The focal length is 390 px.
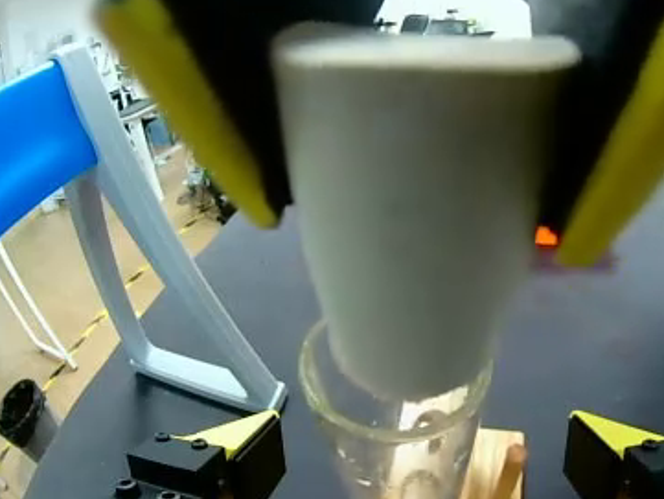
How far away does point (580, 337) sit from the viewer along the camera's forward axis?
0.879 feet

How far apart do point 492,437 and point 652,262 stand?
11.49 inches

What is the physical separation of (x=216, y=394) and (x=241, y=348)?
0.066 metres

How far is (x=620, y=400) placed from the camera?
210mm

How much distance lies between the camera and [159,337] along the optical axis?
371mm

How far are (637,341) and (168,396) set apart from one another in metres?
0.407

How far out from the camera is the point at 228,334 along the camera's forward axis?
0.245m

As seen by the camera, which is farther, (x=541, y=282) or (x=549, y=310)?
(x=541, y=282)

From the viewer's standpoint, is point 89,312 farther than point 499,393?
Yes

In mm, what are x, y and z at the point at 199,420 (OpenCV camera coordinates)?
(-112, 131, 278)

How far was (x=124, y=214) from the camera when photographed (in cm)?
19.9

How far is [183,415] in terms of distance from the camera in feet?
0.936

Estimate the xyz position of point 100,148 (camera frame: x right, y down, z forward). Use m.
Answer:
(-0.129, -0.055, 0.180)

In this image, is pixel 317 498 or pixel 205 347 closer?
pixel 317 498

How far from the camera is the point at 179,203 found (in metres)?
2.756

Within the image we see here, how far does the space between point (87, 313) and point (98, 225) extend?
2013mm

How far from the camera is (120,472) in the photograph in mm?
245
